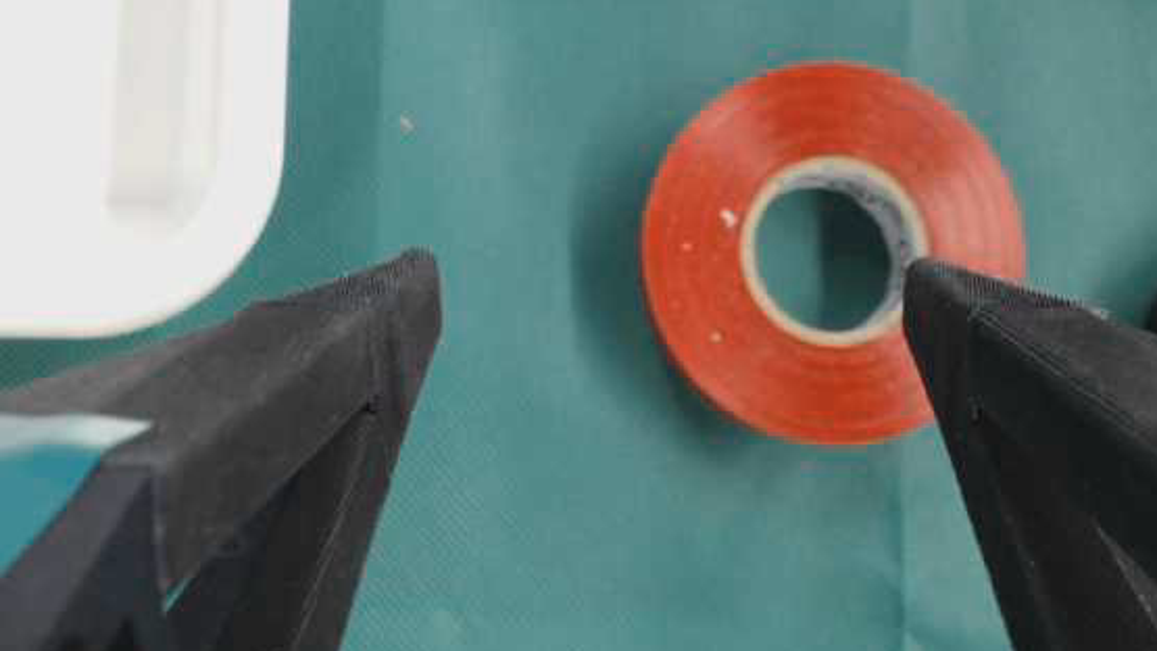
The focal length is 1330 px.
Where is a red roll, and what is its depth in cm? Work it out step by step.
Location: (841, 128)
Endpoints: (721, 410), (923, 88)
Size in the image = sqrt((923 - 721)^2 + (410 - 88)^2) = 380 px
Actual size: about 7.5 cm
Distance = focal length * actual size / size in the image = 1330 * 7.5 / 380 = 26.2 cm
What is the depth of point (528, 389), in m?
0.265
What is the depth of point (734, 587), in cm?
26.3
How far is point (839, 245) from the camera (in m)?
0.275
